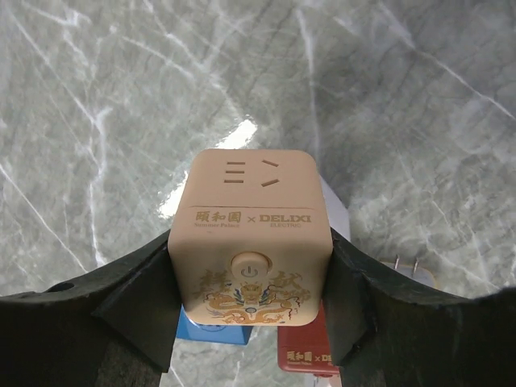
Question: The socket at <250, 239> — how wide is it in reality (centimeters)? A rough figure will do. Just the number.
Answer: 5

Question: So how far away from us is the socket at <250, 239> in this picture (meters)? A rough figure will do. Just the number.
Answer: 0.10

